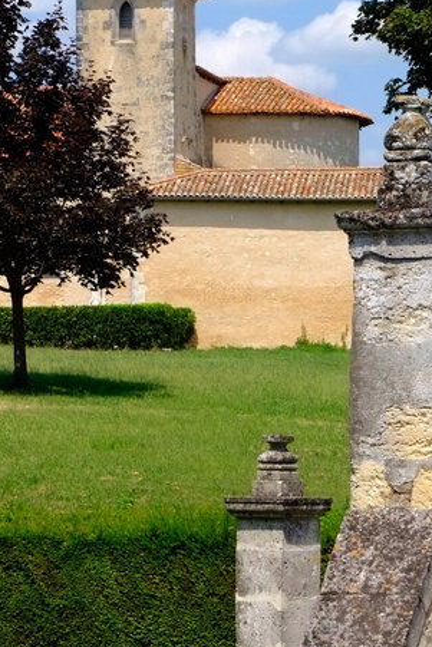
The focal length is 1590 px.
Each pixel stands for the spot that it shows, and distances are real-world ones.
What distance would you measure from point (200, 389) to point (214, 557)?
1778 cm

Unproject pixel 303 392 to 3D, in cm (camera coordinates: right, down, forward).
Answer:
(171, 135, 3122)

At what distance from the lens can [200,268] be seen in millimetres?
43292

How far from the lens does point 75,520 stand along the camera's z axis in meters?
13.8

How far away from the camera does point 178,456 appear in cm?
2369

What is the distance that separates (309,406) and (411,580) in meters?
23.5

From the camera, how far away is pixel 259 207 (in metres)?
43.4

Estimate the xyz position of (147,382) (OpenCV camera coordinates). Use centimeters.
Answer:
(-138, 118, 3178)

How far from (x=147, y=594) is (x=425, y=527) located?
7516 mm

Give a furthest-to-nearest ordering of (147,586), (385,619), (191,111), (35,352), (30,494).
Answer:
1. (191,111)
2. (35,352)
3. (30,494)
4. (147,586)
5. (385,619)

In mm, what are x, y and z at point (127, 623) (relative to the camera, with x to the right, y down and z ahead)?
(-742, 2516, 13184)

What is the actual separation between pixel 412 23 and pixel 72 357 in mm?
14154

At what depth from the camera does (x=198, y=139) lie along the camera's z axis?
5646cm

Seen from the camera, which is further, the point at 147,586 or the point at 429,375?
the point at 147,586

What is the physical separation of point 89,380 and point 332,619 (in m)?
26.2

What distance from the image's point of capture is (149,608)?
13.2 m

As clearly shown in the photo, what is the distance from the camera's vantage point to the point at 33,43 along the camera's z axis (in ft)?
103

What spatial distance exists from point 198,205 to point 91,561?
101 ft

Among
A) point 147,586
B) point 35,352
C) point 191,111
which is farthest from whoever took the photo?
point 191,111

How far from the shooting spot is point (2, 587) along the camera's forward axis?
13.2 metres

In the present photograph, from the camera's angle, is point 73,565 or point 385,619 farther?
point 73,565

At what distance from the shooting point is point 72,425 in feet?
85.2

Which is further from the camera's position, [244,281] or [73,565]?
[244,281]
